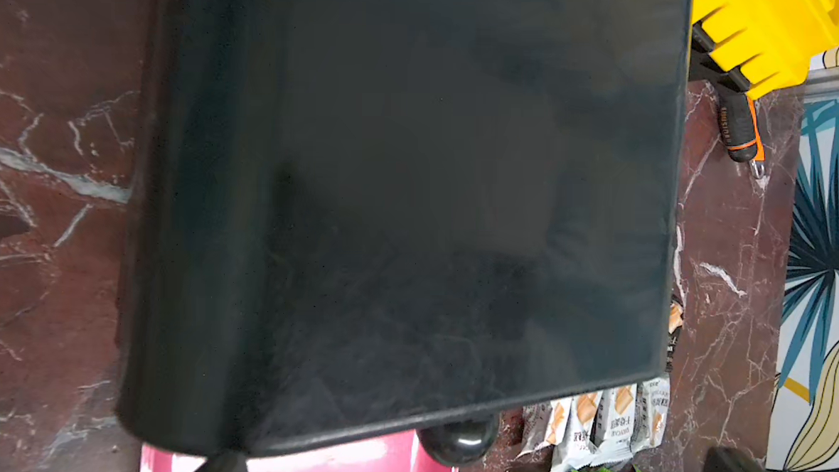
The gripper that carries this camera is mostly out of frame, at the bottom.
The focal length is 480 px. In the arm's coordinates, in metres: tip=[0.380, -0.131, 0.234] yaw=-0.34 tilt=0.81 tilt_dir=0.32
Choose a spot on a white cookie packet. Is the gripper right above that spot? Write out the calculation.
White cookie packet: at (643, 427)
Where the gripper would land: (394, 414)
Error right in the image ≈ 0.370 m
Error up in the image ≈ -0.166 m
Image right, in the arm's axes = (cos(yaw), sin(yaw)) = (cos(-0.34), sin(-0.34)) = (0.943, -0.333)
Image up, in the arm's axes = (-sin(yaw), cos(yaw)) = (0.333, 0.943)
Move = error right * image right + error up * image up = 0.370 * (0.943, -0.333) + (-0.166) * (0.333, 0.943) = (0.294, -0.280) m
Target = tip + move = (0.380, -0.131) + (0.294, -0.280) = (0.674, -0.411) m
Length of the move = sqrt(0.294^2 + (-0.280)^2) = 0.406 m
Lined up (within 0.02 m)? 0.406 >= 0.02, so no
